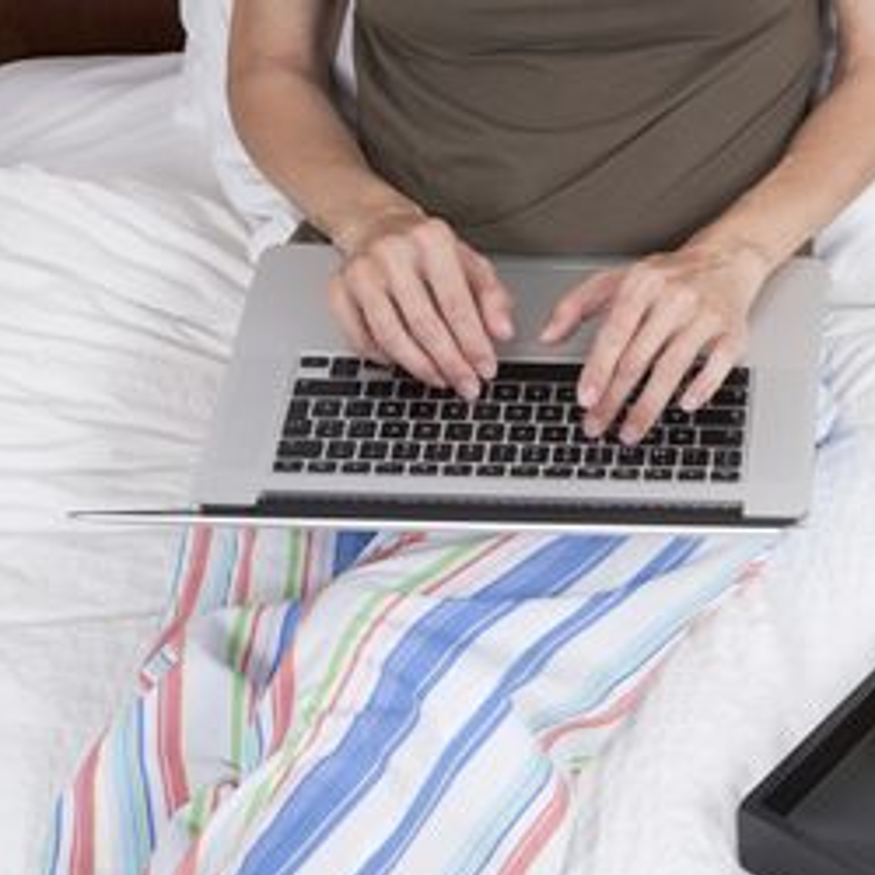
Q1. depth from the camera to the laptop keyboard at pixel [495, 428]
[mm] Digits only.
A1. 1858

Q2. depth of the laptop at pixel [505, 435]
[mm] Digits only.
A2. 1853

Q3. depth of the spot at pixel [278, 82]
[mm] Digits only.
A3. 2037

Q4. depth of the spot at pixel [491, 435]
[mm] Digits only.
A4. 1854

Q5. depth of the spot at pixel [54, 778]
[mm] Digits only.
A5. 1821

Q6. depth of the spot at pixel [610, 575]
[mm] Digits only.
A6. 1829

